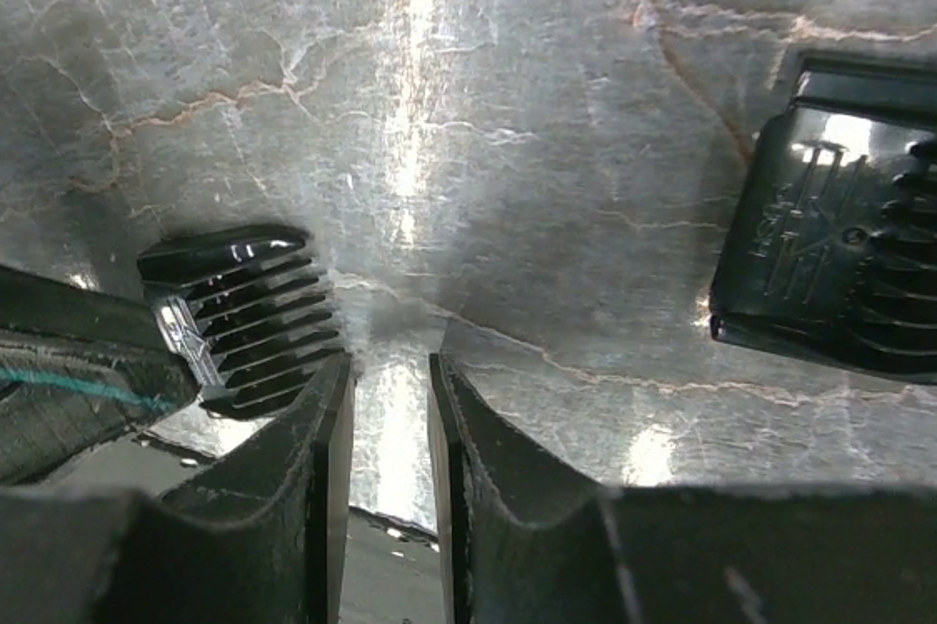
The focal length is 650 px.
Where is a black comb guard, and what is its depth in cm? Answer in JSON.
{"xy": [827, 266], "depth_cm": 10.4}
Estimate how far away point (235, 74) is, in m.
0.139
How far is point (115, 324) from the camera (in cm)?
16.6
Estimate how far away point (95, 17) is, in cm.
14.5
